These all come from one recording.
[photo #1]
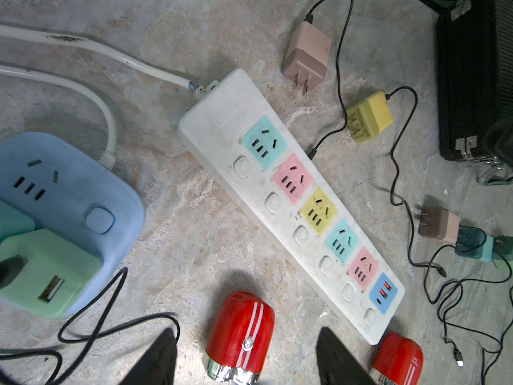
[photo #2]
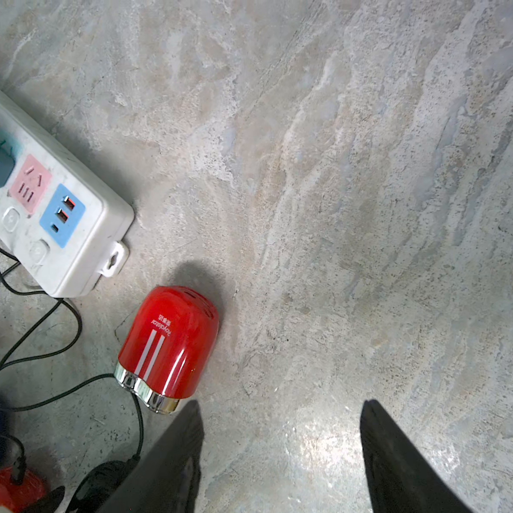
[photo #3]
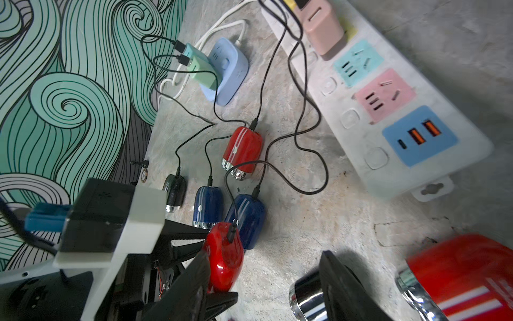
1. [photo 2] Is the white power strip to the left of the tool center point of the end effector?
yes
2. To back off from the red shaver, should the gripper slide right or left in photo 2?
right
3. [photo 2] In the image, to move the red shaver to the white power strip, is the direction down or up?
up
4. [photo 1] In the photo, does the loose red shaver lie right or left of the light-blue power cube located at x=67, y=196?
right
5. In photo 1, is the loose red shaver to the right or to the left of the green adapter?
right
